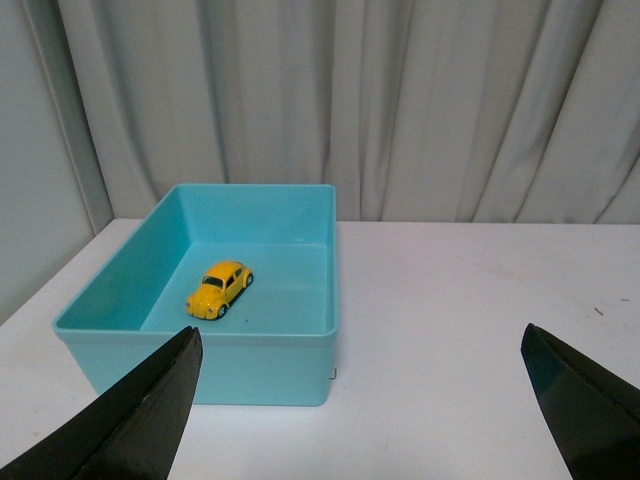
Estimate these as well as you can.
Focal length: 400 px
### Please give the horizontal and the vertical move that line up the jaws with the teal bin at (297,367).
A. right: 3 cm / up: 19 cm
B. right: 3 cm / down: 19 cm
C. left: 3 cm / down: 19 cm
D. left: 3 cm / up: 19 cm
C. left: 3 cm / down: 19 cm

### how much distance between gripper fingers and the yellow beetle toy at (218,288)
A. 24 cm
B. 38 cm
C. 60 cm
B. 38 cm

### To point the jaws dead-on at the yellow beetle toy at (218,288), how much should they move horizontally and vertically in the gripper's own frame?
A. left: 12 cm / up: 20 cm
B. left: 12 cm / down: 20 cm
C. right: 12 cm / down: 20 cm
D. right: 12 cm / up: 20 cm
B. left: 12 cm / down: 20 cm

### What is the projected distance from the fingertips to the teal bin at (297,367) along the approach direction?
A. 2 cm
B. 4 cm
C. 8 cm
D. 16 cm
D. 16 cm

